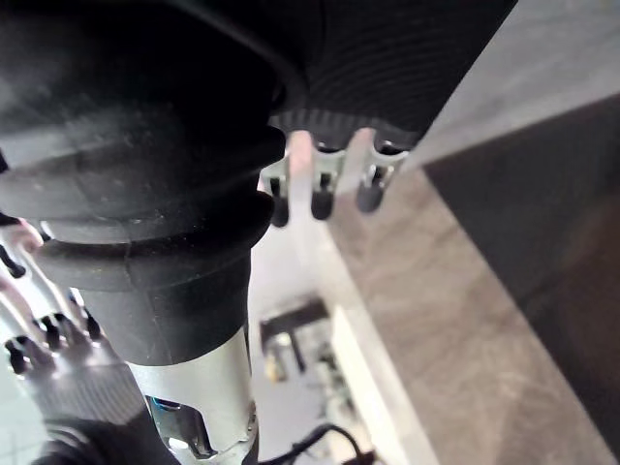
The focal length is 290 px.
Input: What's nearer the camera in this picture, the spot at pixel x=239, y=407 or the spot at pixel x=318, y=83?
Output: the spot at pixel x=318, y=83
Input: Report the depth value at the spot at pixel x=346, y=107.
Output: ~8.0 centimeters
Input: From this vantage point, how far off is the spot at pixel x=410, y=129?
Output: ~8.6 centimeters
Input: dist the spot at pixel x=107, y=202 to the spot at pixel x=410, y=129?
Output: ~7.9 centimeters
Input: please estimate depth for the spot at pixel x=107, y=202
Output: ~4.6 centimeters
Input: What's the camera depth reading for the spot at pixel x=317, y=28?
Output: ~5.6 centimeters
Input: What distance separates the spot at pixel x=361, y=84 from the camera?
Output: ~7.2 centimeters
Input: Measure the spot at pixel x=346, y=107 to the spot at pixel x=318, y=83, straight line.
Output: ~1.1 centimeters
